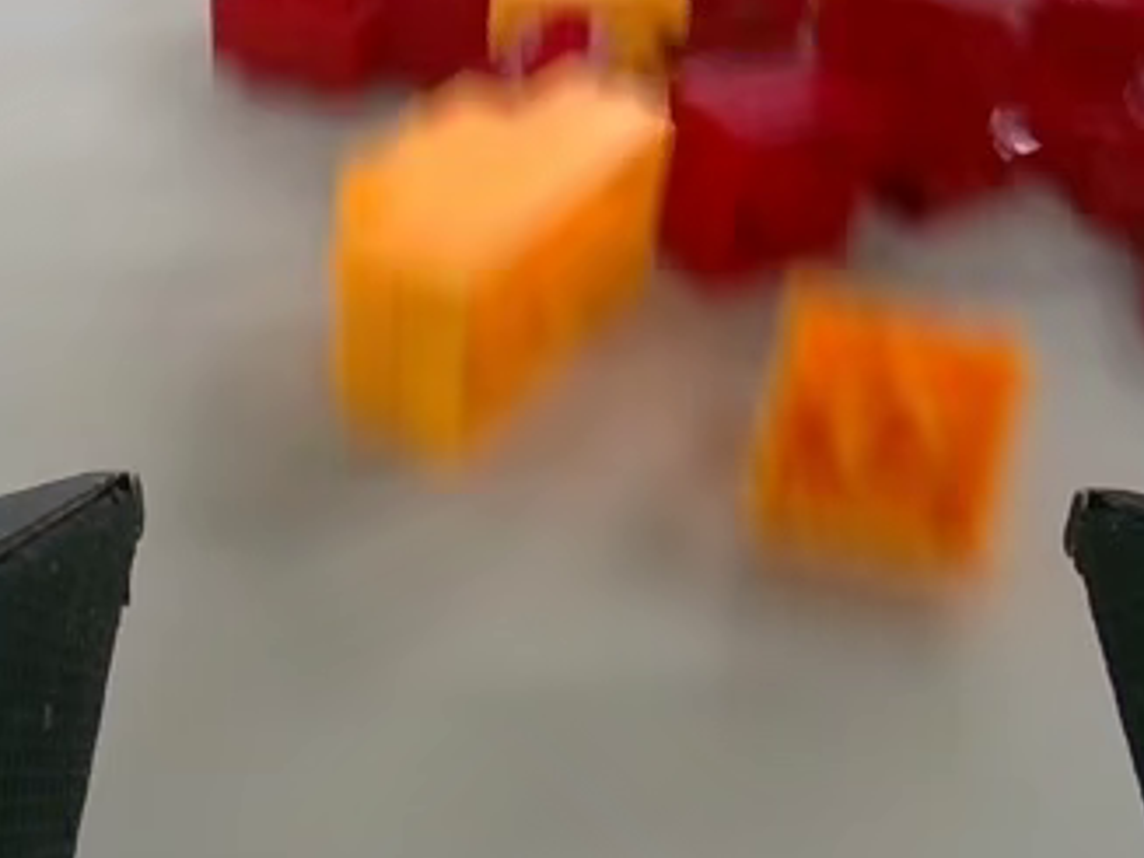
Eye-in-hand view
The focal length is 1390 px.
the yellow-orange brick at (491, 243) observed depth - 17cm
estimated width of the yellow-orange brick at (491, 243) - 4cm
